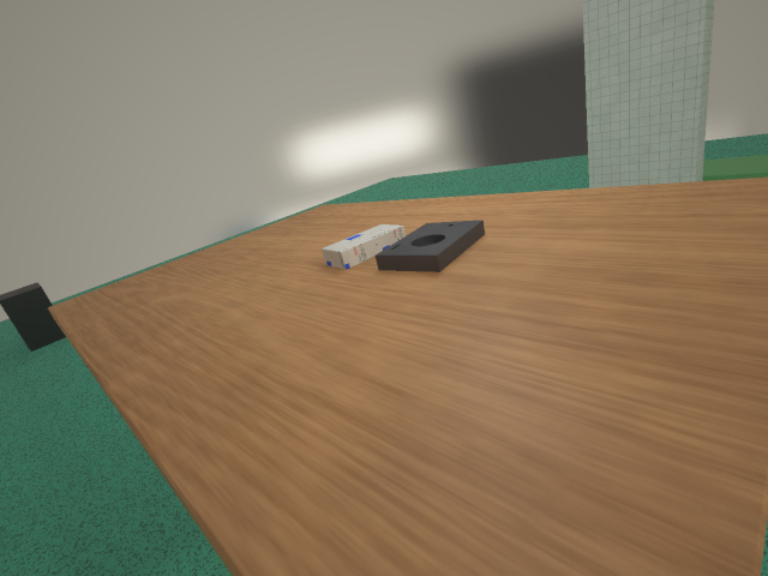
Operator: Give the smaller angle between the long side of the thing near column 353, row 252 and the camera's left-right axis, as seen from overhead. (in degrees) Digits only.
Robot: 38
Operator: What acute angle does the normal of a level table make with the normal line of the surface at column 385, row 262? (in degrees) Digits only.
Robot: 89
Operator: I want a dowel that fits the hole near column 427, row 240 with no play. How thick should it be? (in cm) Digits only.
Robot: 5.0
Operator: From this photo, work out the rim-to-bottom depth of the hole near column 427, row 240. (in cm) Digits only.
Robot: 1.2
